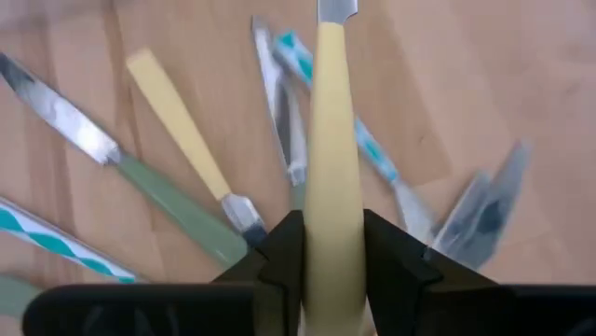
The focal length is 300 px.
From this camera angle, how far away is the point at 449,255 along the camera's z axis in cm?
17.8

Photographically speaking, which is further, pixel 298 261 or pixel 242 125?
pixel 242 125

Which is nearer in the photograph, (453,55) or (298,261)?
(298,261)

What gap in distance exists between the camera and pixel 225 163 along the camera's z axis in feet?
0.633

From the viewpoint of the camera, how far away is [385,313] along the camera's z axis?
0.251 ft

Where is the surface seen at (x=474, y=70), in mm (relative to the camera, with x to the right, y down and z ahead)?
(122, -69, 207)

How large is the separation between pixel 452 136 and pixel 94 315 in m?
0.207

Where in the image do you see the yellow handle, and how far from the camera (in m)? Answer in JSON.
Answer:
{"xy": [332, 232], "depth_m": 0.086}

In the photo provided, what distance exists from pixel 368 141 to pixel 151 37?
17.0cm

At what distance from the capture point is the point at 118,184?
0.191m

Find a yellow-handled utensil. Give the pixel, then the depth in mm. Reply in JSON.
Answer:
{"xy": [332, 140], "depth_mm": 96}

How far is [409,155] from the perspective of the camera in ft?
0.636

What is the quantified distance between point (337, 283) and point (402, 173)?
0.415ft

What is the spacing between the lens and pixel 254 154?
7.65 inches

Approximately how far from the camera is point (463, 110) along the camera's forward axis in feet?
0.658

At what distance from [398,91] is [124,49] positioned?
0.194 metres

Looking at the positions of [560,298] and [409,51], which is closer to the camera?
[560,298]

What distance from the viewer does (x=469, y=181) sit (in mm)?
190

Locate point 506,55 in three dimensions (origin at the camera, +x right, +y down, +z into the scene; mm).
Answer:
(146, -80, 209)
